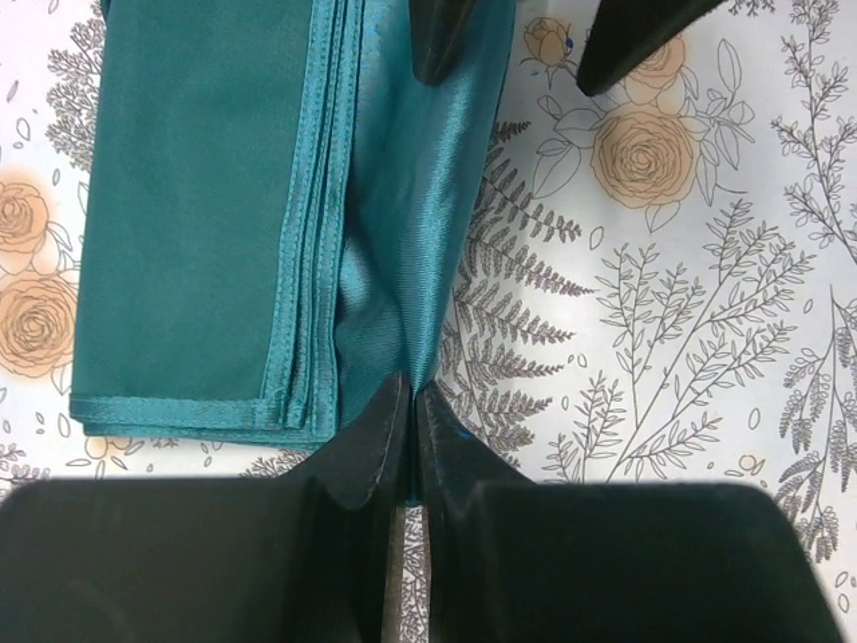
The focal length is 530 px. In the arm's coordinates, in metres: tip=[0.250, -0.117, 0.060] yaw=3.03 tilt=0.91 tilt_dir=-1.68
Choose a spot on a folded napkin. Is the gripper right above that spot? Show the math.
Folded napkin: pixel (188, 201)
Spot straight below the gripper: (413, 389)
Offset right in the image ≈ -0.085 m
Offset up in the image ≈ 0.065 m
Image right, in the arm's axes = (cos(yaw), sin(yaw)) = (cos(3.03), sin(3.03)) = (-0.994, 0.111)
Image up, in the arm's axes = (-sin(yaw), cos(yaw)) = (-0.111, -0.994)
Move = offset right × image right + offset up × image up = -0.085 × (-0.994, 0.111) + 0.065 × (-0.111, -0.994) = (0.077, -0.074) m
Goal = tip + move = (0.250, -0.117) + (0.077, -0.074) = (0.327, -0.191) m
Length of the move = √(0.077² + (-0.074)²) = 0.107 m
Lined up (within 0.02 m)? 0.107 ≥ 0.02, so no
